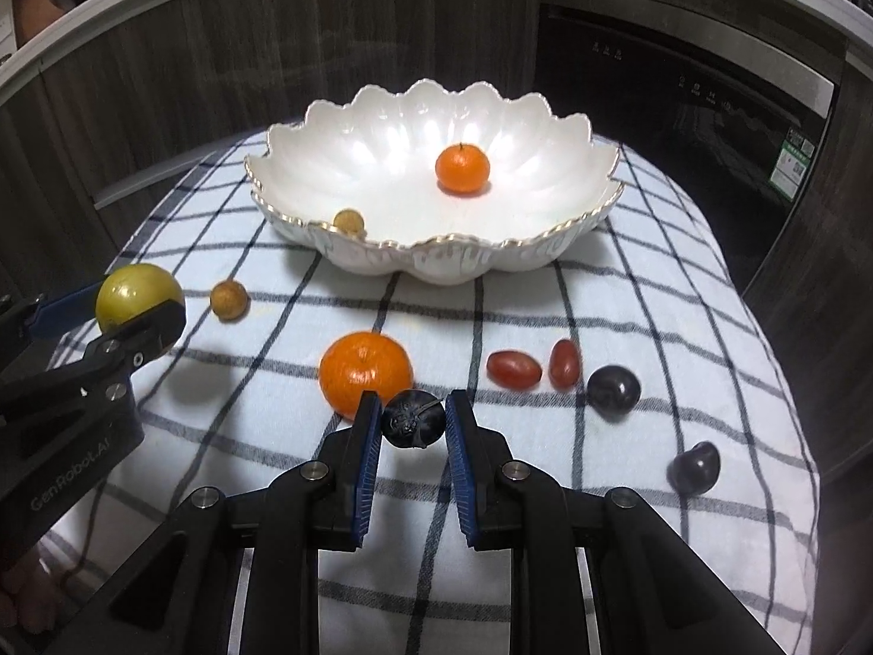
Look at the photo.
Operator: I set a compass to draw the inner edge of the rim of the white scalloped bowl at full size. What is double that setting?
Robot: Around 27.2cm
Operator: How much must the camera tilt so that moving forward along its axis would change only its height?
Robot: Around 39 deg
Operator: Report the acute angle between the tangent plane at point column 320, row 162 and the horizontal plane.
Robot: Around 49 deg
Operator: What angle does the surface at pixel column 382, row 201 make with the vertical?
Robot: Around 88 deg
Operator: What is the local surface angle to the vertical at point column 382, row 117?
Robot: Around 37 deg
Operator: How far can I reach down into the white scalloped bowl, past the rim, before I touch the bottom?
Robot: Around 6.1cm
